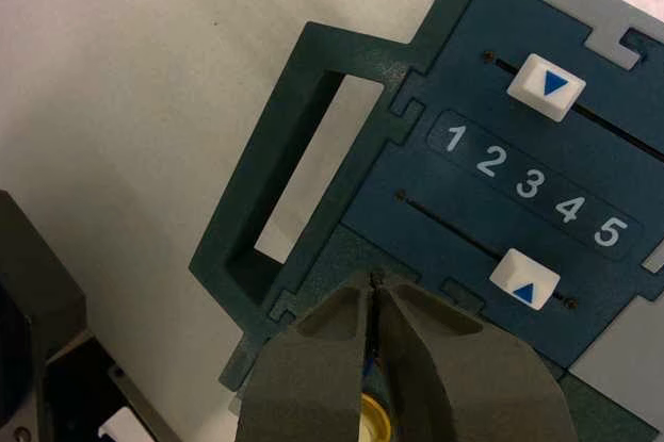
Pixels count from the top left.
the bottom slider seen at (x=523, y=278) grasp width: 2 cm
